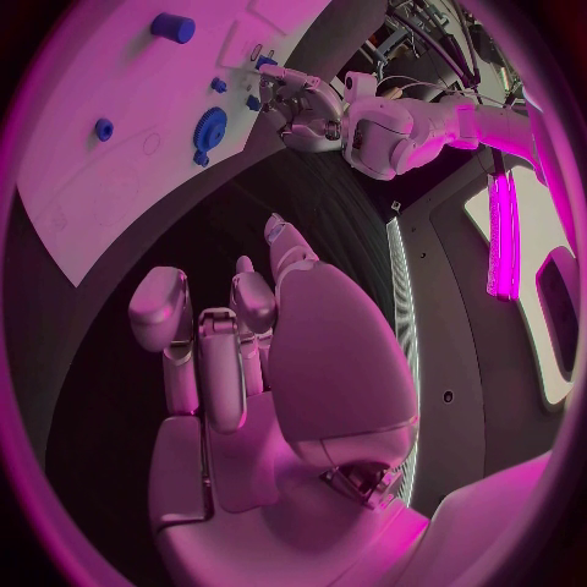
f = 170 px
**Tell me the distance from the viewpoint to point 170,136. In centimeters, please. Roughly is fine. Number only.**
13

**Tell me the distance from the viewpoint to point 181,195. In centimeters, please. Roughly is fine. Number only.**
25

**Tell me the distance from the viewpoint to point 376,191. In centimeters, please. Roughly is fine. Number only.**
251

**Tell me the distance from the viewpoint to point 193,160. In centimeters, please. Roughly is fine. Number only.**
21

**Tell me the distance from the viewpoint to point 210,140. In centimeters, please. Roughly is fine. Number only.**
18

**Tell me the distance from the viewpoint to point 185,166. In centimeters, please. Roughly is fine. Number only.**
20

